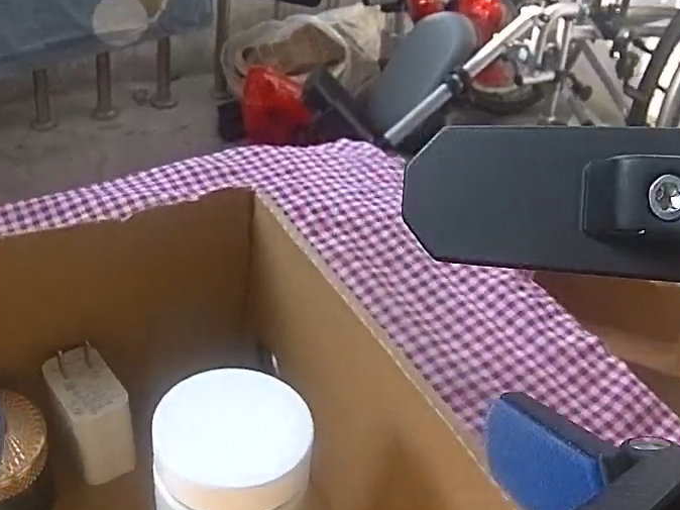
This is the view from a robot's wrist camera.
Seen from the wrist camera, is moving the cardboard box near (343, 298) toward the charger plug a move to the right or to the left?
Left
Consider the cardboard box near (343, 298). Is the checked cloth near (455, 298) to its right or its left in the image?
Right
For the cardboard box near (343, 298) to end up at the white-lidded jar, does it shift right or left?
Left
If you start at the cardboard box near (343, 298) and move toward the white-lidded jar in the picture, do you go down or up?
Down
